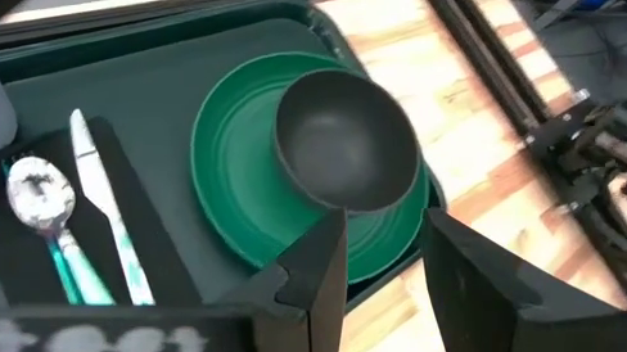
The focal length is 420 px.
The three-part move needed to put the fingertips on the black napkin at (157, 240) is 18.6 centimetres to the left, 14.4 centimetres down and 22.7 centimetres forward.
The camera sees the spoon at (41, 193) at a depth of 33.4 centimetres.
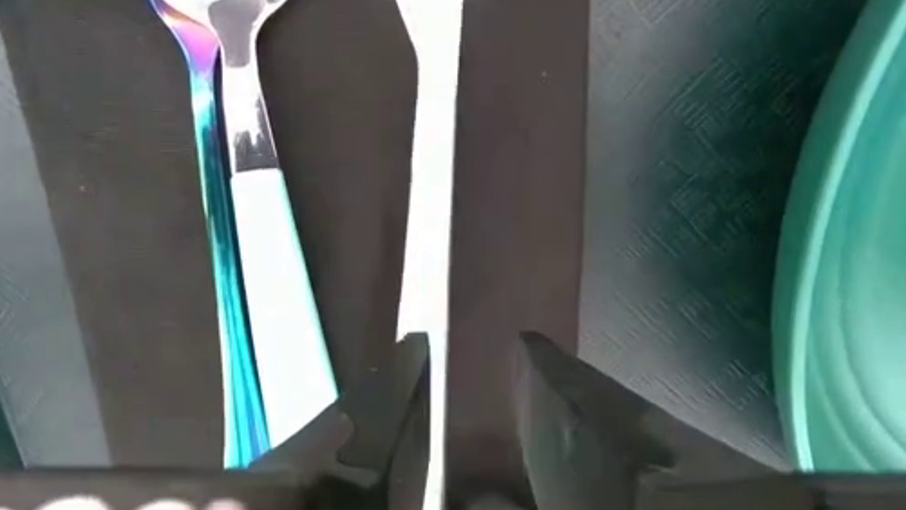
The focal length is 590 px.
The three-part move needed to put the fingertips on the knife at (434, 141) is 0.8 centimetres to the left, 3.4 centimetres up and 3.8 centimetres forward.
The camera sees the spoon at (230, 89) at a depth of 12.5 centimetres.
